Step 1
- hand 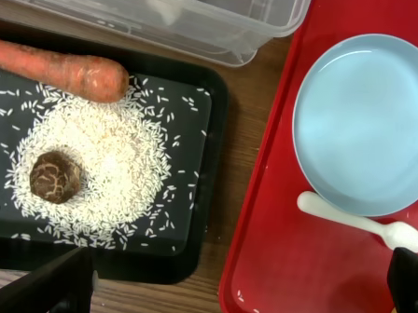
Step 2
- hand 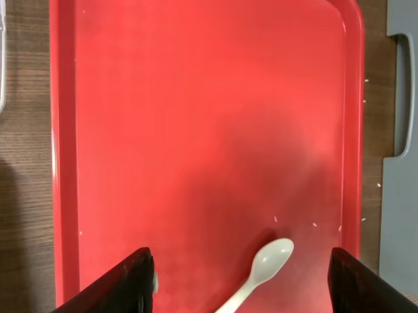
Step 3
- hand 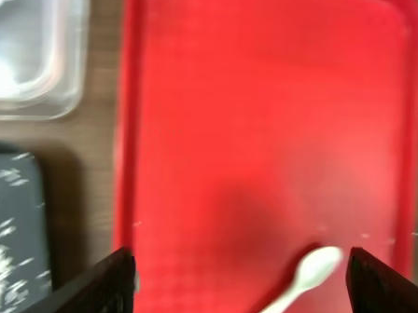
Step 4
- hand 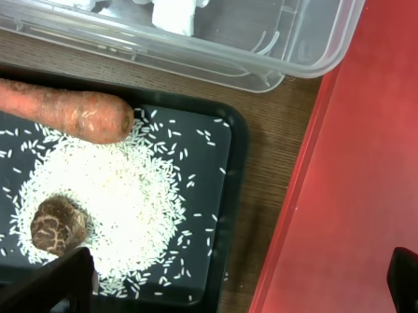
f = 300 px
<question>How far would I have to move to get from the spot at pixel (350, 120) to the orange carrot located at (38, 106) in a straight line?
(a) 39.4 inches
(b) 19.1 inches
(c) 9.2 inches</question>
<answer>c</answer>
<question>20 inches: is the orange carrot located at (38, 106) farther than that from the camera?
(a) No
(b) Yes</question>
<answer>a</answer>
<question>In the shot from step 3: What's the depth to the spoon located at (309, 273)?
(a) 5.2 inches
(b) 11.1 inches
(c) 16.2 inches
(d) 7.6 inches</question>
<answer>b</answer>
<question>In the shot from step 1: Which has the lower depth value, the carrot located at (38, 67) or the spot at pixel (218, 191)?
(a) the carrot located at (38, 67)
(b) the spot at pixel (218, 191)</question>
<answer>a</answer>
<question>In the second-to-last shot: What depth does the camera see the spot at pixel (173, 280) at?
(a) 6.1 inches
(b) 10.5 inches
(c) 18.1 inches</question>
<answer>b</answer>
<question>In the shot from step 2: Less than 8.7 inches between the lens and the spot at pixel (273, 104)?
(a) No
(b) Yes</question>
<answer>a</answer>
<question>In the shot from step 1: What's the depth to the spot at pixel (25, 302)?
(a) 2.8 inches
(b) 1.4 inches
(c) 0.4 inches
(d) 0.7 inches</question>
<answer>a</answer>
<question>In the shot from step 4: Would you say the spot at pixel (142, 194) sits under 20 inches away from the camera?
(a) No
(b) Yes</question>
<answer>b</answer>
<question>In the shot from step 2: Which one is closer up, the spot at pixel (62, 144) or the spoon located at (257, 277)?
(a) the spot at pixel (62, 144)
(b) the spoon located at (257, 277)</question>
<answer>a</answer>
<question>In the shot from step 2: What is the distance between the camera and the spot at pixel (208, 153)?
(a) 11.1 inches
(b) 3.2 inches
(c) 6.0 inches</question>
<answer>a</answer>
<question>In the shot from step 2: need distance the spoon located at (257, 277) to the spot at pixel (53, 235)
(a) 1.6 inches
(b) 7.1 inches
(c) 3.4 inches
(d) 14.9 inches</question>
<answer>b</answer>
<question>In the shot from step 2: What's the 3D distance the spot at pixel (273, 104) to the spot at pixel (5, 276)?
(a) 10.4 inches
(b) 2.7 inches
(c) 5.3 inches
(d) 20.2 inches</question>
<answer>a</answer>
